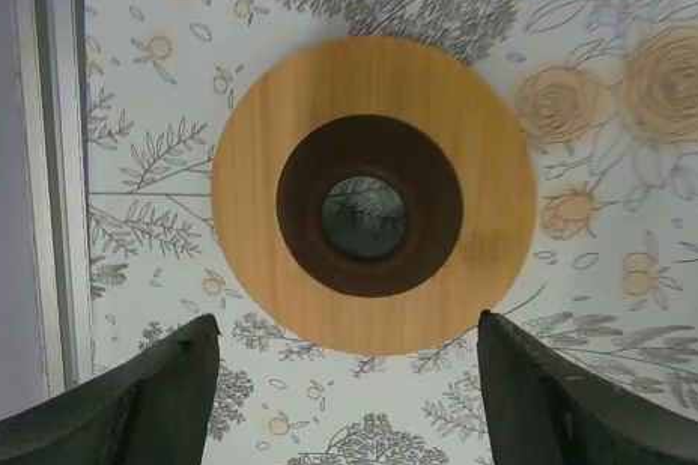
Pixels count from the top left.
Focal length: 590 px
claw tip to the wooden disc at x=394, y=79 distance - 3.7 inches
